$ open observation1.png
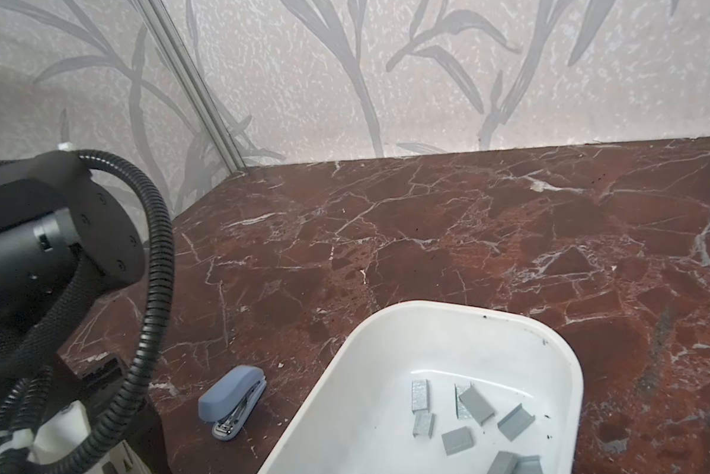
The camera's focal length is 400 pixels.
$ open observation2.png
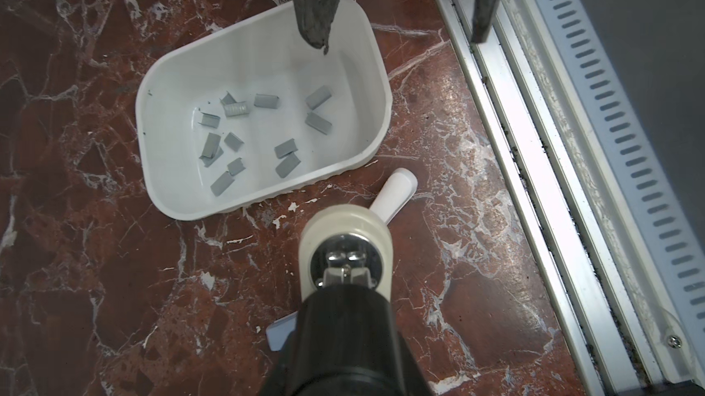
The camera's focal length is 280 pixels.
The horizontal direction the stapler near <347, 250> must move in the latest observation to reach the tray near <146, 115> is left.
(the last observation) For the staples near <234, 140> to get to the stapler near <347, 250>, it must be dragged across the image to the right.
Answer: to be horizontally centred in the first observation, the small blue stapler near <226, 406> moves right.
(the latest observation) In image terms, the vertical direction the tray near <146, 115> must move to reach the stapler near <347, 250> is down.
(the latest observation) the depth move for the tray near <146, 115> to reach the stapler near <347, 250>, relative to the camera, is closer
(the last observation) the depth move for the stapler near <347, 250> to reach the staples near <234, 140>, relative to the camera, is farther
